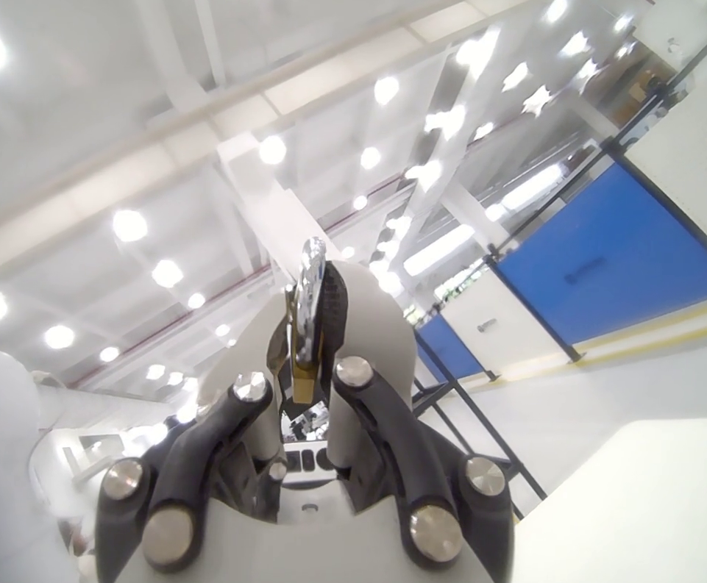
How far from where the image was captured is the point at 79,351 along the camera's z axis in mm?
4288

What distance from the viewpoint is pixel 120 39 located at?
2.34m

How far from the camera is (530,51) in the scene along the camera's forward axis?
4460 mm

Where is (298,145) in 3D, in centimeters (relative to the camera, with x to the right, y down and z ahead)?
(-59.2, -160.1, 381.7)

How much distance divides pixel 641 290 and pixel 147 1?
3766mm

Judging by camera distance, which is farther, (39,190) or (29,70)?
(39,190)

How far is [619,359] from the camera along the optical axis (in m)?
2.47

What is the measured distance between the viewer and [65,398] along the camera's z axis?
429.7cm

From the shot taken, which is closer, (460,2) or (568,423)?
(568,423)

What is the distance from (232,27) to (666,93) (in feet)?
9.63

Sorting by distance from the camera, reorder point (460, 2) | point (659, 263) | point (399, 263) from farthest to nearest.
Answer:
point (399, 263), point (460, 2), point (659, 263)

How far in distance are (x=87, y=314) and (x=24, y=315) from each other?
65.8 centimetres

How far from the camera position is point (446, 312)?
4206 mm

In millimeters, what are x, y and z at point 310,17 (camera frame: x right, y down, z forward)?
(-368, -2452, 3054)

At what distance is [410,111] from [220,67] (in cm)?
247.8

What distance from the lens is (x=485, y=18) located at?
11.291ft

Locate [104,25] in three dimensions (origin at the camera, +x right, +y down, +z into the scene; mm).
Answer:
(-1735, -1883, 2214)

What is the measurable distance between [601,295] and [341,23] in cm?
321.6

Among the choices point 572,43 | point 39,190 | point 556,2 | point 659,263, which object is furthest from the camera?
point 572,43

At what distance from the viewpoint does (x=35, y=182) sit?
2.67 meters

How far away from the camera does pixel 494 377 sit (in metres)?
4.08

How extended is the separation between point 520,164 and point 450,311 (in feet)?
12.55

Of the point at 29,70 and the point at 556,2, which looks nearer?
the point at 29,70
